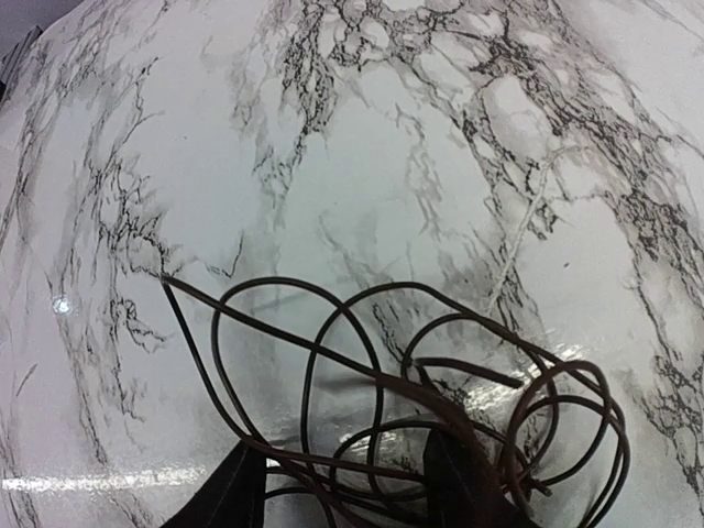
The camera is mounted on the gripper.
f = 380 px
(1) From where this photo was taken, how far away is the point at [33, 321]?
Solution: about 14.7cm
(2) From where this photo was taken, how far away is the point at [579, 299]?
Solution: about 9.9cm
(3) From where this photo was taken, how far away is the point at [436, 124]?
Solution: about 12.8cm
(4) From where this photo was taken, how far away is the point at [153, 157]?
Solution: about 15.7cm
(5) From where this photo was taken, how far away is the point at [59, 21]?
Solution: about 29.5cm
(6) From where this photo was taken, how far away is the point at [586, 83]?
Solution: about 12.0cm
